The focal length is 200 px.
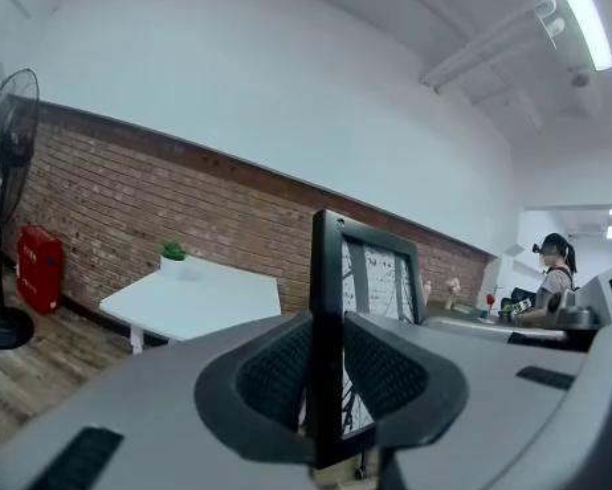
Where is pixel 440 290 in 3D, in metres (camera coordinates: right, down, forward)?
(1.387, 0.523, 1.846)

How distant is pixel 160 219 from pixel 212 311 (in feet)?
2.726

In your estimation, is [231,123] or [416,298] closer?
[416,298]

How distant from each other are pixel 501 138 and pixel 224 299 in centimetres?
340.7

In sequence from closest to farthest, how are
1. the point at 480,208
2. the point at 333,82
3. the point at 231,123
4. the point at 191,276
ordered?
1. the point at 191,276
2. the point at 231,123
3. the point at 333,82
4. the point at 480,208

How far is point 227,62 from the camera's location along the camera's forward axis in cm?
95.2

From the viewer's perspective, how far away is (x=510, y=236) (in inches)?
76.69

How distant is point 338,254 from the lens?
12.5 centimetres

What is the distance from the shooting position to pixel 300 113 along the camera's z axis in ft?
3.688

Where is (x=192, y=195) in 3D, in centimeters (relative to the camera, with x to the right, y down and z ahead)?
(-73.3, -29.8, 118.6)

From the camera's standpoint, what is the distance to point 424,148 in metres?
1.389

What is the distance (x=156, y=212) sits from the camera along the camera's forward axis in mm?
1146

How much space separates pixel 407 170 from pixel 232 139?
1.288m

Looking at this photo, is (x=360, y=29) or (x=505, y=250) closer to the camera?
(x=360, y=29)

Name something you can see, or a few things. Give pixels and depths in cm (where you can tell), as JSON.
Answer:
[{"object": "rough red-brown brick wall", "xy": [139, 204], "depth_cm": 110.9}, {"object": "round wire-caged fan", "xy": [12, 138]}]

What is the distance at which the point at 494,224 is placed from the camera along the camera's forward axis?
1.793 meters

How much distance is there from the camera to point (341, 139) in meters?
1.217

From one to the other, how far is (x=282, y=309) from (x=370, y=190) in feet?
3.460
